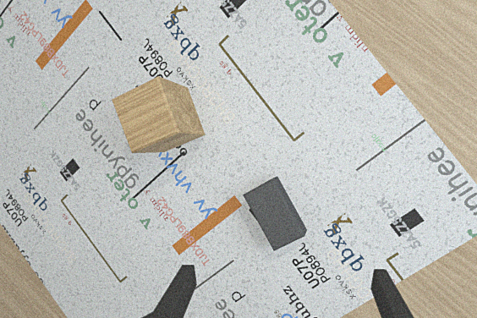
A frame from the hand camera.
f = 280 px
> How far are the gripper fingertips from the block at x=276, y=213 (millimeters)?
81
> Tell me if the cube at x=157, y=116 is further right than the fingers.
No.
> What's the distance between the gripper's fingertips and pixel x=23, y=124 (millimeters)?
311
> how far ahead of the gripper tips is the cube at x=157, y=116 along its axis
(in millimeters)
92
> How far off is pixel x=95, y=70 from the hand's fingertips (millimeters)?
254
